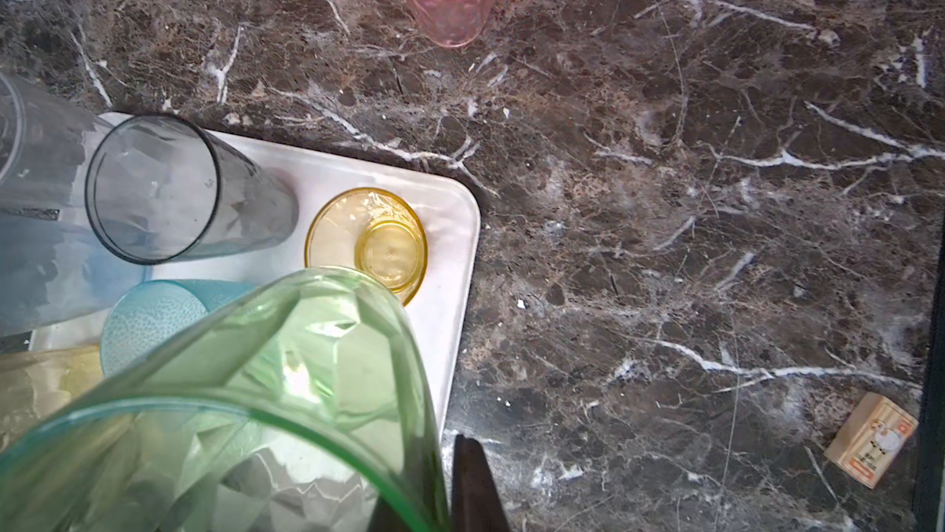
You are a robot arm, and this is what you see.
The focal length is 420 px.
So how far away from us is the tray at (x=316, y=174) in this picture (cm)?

about 37.6 centimeters

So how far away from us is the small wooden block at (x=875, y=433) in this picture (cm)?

about 31.4 centimeters

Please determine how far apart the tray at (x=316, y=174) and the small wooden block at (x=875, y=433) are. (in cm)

about 48.3 centimeters

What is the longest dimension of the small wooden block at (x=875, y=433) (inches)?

about 2.4 inches

